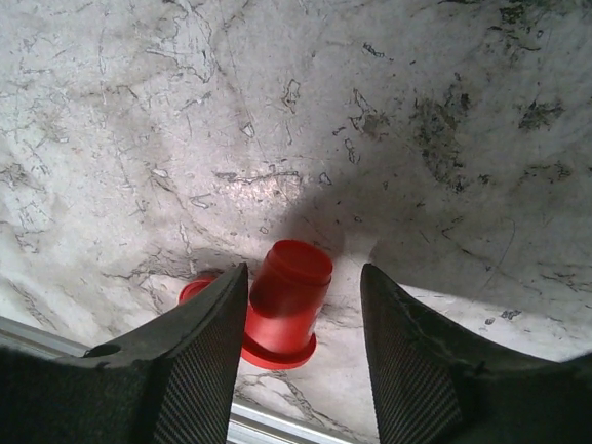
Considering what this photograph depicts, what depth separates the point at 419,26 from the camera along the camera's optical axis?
0.11 metres

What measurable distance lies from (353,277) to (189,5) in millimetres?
113

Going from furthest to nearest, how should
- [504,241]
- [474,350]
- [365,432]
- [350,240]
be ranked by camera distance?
[365,432] → [350,240] → [504,241] → [474,350]

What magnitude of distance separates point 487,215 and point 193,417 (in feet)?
0.34

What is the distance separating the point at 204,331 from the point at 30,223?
0.18 metres

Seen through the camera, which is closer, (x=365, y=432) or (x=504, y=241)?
(x=504, y=241)

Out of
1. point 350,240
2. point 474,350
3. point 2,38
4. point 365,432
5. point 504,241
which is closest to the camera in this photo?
point 474,350

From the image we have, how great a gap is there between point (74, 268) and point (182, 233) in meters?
0.09

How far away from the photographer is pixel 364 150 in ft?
0.44

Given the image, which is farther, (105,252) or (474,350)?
(105,252)

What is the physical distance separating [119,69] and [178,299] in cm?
10.3

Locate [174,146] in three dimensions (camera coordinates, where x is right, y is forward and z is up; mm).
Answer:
(-49, 164, 30)

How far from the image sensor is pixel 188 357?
0.257ft

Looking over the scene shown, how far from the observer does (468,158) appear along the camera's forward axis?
0.12 meters

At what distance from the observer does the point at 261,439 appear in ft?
0.78

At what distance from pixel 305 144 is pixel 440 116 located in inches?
1.80

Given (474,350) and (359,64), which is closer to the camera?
(474,350)

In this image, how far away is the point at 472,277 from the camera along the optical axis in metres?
0.14

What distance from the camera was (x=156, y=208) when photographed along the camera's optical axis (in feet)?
0.60

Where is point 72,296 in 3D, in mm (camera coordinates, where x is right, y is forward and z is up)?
(-133, 242, -45)

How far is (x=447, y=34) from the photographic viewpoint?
0.362ft

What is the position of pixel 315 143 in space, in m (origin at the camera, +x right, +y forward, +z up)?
(0.007, 0.140, 0.027)

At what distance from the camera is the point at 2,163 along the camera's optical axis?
21.1cm
